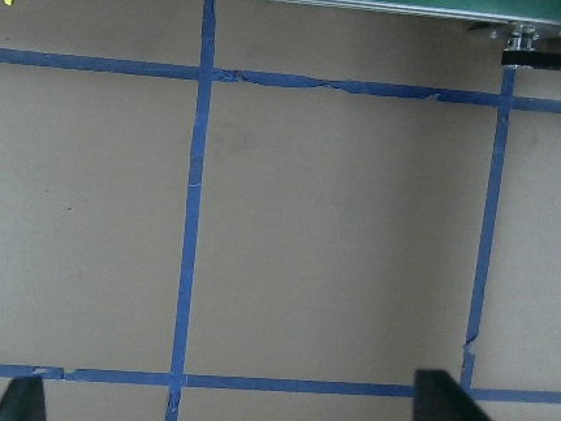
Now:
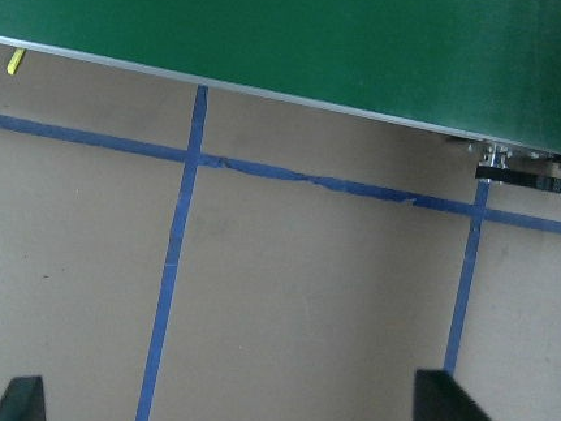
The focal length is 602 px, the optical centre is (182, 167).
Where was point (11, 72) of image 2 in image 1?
[8, 2]
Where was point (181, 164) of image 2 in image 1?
[195, 82]
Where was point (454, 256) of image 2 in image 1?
[483, 149]
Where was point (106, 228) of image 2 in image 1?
[124, 155]
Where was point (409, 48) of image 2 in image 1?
out of view
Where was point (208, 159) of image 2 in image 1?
[223, 74]
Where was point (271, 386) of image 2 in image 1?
[305, 296]
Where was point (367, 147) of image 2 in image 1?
[386, 45]
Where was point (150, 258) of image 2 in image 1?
[172, 181]
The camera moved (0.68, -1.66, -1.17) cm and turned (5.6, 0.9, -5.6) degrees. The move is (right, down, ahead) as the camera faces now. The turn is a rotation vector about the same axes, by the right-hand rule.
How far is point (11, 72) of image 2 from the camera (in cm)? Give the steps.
In image 1: (8, 2)
Lens distortion: small
Corrected for the turn = (8, 2) rotated by (-5.6, -0.9, 5.6) degrees = (16, 47)
Parallax in y = 47 - 72 = -25 px
Pixels from centre = 47 - 167 = -120 px
Depth = (focal length × move down - pixels from centre × move ahead) / parallax = (602 × (-1.66) - (-120) × (-1.17)) / (-25) = (-999.32 - 140.4) / (-25) = -1139.72 / (-25) = 45.6 cm
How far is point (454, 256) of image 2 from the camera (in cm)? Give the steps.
In image 1: (483, 149)
Lens distortion: small
Corrected for the turn = (483, 149) rotated by (-5.6, -0.9, 5.6) degrees = (470, 237)
Parallax in y = 237 - 256 = -19 px
Pixels from centre = 237 - 167 = 70 px
Depth = (focal length × move down - pixels from centre × move ahead) / parallax = (602 × (-1.66) - 70 × (-1.17)) / (-19) = (-999.32 - (-81.9)) / (-19) = -917.42 / (-19) = 48.3 cm
